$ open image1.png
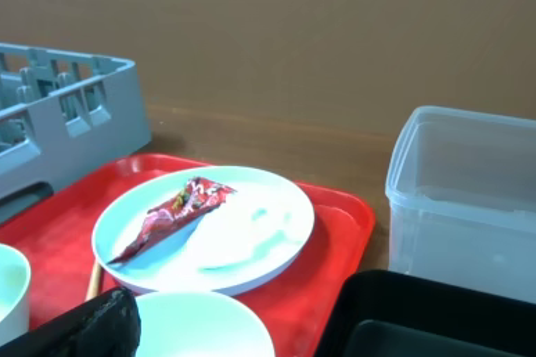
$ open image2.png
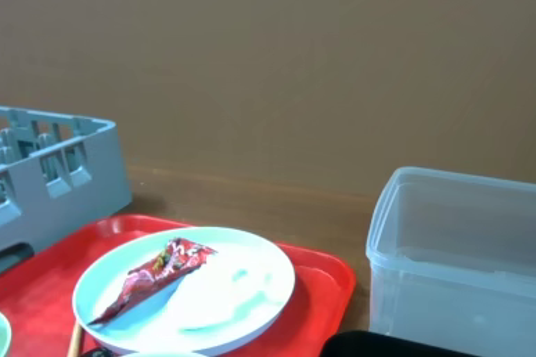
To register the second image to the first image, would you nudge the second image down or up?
Up
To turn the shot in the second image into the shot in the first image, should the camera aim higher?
No
